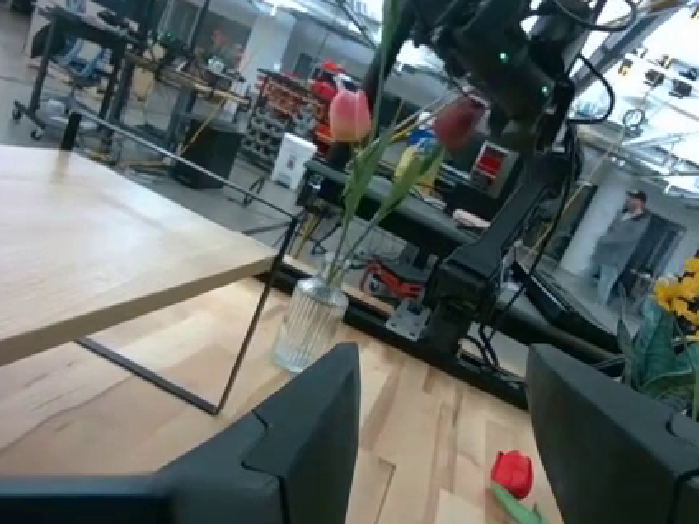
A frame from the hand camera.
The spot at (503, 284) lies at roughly 29 in from the camera.
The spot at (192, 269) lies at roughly 12 in from the camera.
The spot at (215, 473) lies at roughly 2 in from the camera.
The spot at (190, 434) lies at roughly 16 in from the camera.
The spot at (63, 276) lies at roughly 10 in from the camera.
